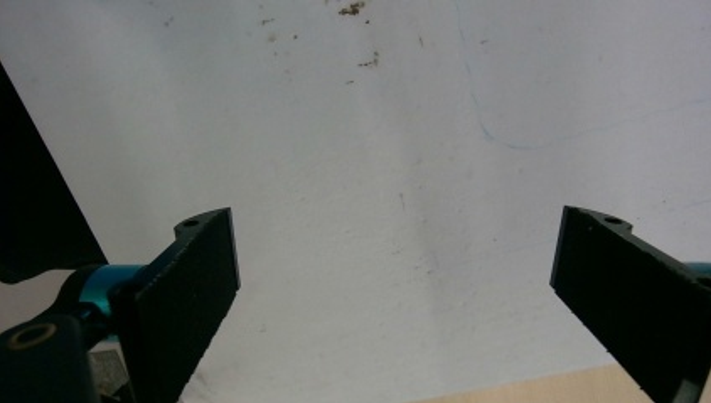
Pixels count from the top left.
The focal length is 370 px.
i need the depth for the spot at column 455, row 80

Around 9.3 in.

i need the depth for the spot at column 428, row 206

Around 10.4 in.

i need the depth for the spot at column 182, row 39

Around 9.3 in.

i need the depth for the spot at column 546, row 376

Around 12.0 in.

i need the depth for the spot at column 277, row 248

Around 11.0 in.

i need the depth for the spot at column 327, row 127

Around 9.8 in.

